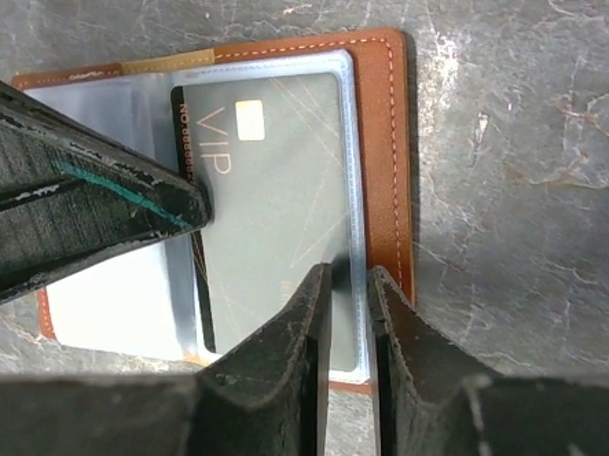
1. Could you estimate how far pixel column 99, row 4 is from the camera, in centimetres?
19.0
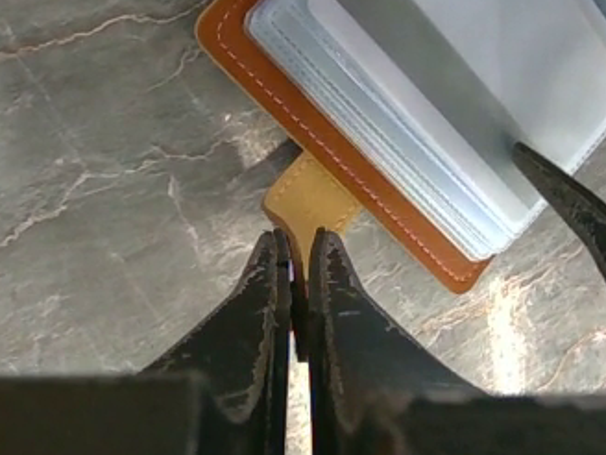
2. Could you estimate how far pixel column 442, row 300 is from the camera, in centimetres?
20.9
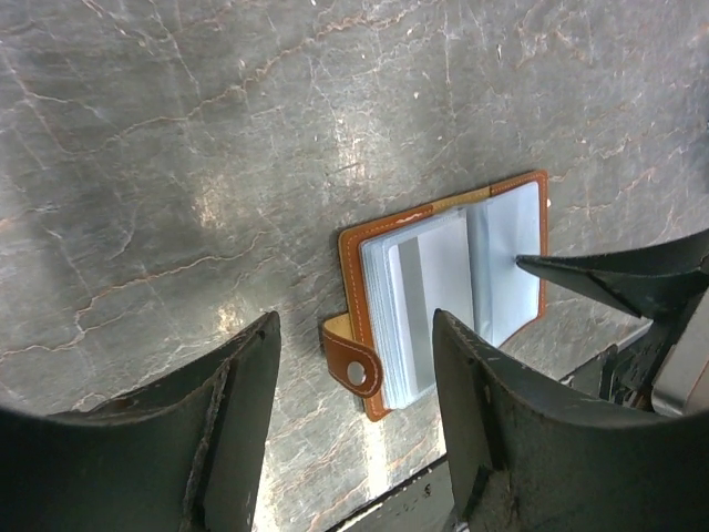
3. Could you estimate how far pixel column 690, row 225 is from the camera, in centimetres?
46.2
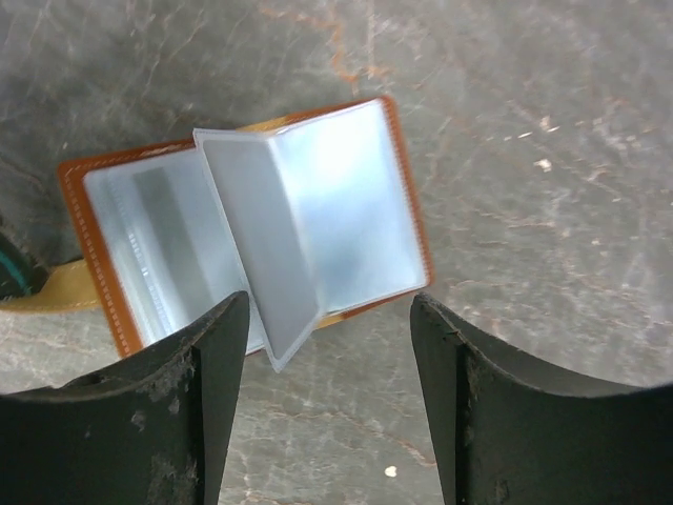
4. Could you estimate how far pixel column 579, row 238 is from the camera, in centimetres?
26.3
